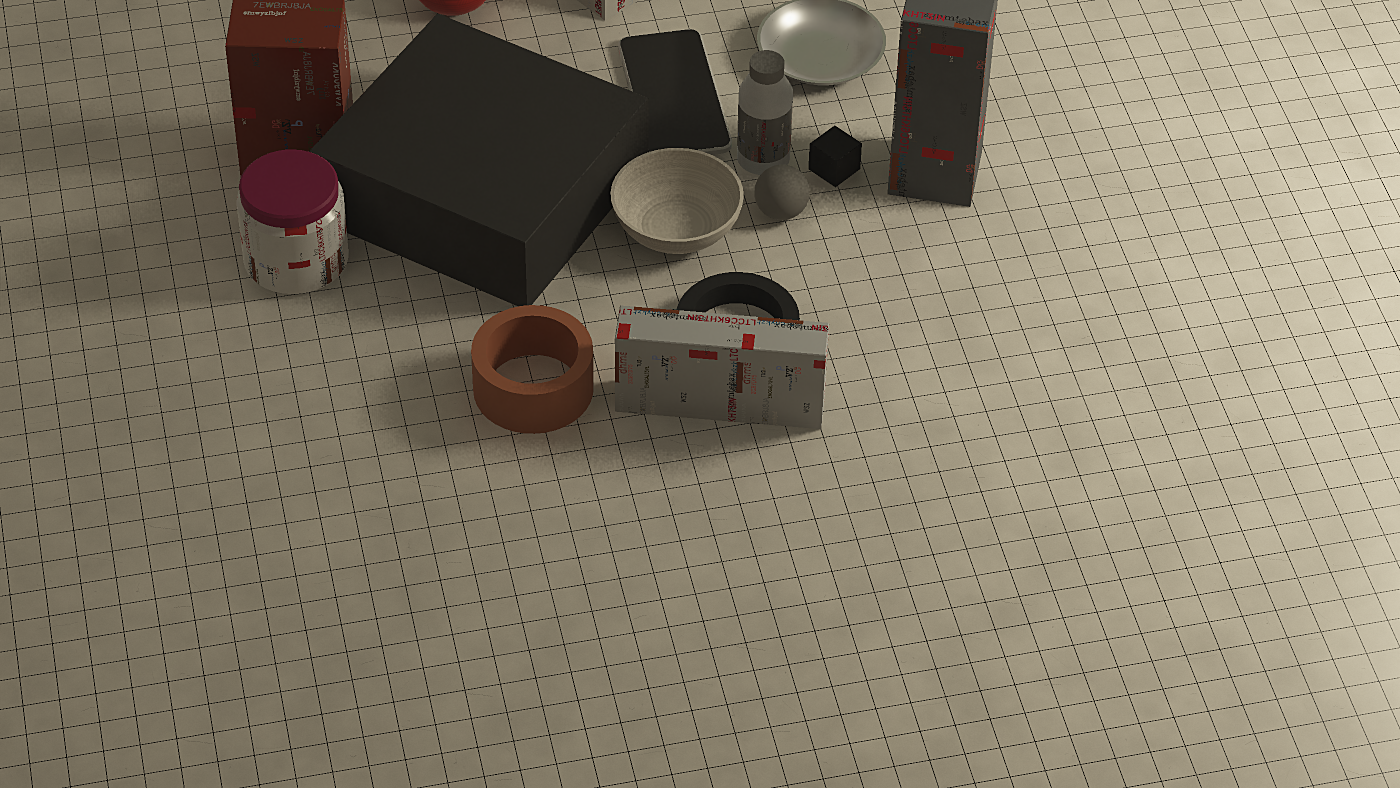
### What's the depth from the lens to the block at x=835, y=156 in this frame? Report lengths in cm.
303 cm

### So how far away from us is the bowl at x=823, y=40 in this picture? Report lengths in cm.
317 cm

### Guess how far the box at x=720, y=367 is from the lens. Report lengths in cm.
281 cm

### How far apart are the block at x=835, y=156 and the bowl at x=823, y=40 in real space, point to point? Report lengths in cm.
18 cm

